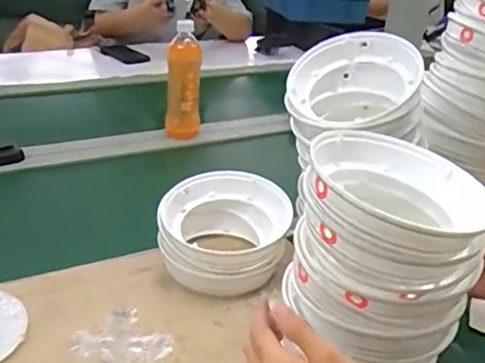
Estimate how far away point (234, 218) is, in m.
0.660
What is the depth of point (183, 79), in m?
0.970
